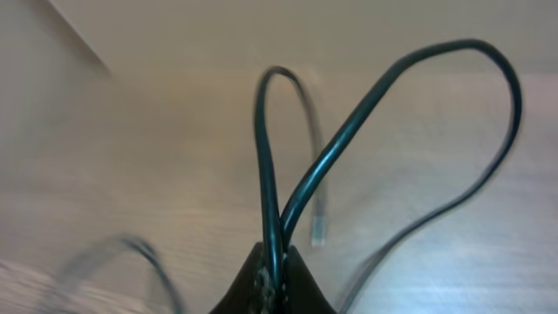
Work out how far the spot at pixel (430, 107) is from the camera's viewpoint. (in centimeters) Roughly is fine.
38
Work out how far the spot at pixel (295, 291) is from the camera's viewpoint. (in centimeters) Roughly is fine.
6
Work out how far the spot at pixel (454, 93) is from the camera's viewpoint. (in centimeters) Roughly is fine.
38
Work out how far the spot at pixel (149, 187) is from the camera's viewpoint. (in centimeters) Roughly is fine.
41
